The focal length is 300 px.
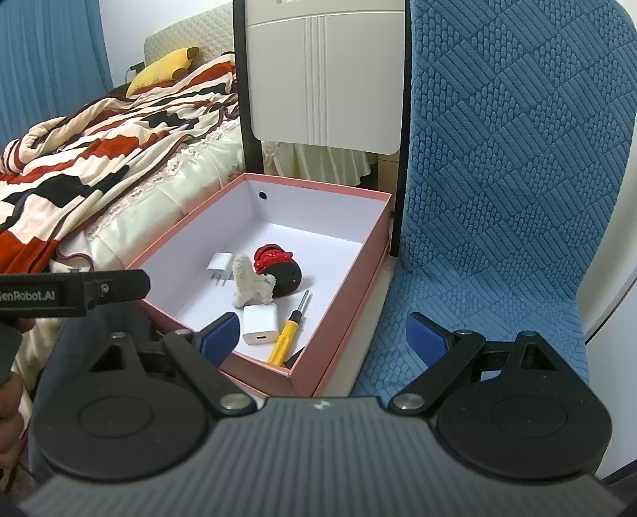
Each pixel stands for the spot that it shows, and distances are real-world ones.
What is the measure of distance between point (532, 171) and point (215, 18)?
1780mm

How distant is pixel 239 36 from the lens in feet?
1.339

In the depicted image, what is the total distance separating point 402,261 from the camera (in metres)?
0.465

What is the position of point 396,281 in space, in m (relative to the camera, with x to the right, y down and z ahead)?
(0.122, 0.051, 0.464)

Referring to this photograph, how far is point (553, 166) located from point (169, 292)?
61.1 centimetres

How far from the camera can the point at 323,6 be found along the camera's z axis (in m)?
0.329

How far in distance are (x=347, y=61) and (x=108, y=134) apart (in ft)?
1.968

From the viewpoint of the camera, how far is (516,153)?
0.993 ft

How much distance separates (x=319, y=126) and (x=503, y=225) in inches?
12.99

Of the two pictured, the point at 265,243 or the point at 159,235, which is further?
the point at 265,243

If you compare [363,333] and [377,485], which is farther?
[363,333]

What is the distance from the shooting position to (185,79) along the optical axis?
112.9 centimetres

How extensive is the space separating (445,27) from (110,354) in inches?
16.09

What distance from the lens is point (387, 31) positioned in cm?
31.7

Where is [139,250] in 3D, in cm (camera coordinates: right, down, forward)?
(-29.8, 0.0, 41.5)

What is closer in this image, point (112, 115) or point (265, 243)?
point (265, 243)

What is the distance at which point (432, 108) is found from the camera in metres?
0.320

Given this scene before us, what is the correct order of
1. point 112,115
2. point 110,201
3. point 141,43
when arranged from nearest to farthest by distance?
1. point 110,201
2. point 112,115
3. point 141,43

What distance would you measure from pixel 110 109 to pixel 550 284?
1.688 meters

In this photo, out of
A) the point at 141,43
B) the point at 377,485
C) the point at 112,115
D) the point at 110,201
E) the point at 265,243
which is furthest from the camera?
the point at 141,43

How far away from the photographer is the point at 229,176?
22.25 inches

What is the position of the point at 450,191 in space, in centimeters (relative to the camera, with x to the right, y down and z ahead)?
(17.9, -8.2, 37.3)

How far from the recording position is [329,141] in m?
0.466
